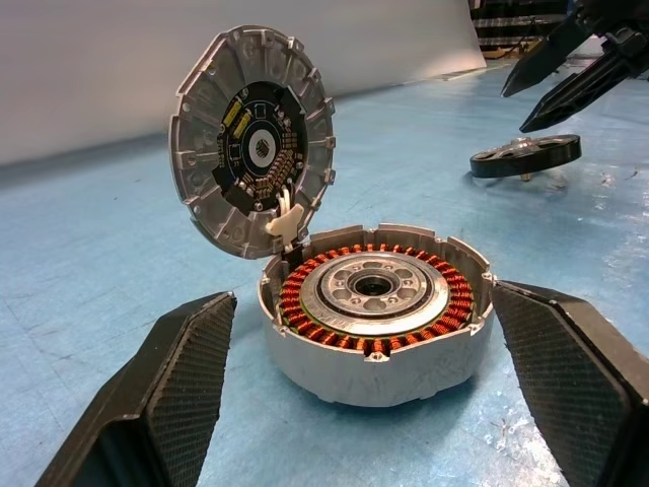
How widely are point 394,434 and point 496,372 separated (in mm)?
50

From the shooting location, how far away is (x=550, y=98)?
0.317m

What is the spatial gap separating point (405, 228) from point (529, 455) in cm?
10.5

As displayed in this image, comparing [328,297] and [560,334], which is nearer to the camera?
[560,334]

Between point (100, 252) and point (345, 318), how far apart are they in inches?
7.67

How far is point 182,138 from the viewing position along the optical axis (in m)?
0.127

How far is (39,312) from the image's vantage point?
20.5cm

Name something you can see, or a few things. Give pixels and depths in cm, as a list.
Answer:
- lid (255,142): 16.0 cm

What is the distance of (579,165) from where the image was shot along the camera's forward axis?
0.354 metres

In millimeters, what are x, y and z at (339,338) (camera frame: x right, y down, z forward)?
(5, 31, 140)

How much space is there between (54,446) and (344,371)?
10.5 centimetres

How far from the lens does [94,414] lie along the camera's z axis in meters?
0.061

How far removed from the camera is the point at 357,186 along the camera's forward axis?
0.338m

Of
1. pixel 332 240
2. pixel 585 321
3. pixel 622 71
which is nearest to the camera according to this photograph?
pixel 585 321

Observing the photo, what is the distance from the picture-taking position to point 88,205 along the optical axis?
1.107 ft

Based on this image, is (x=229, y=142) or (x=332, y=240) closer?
(x=229, y=142)

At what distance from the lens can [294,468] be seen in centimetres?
12.7

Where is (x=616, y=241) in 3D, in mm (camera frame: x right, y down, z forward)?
(172, -5, 234)
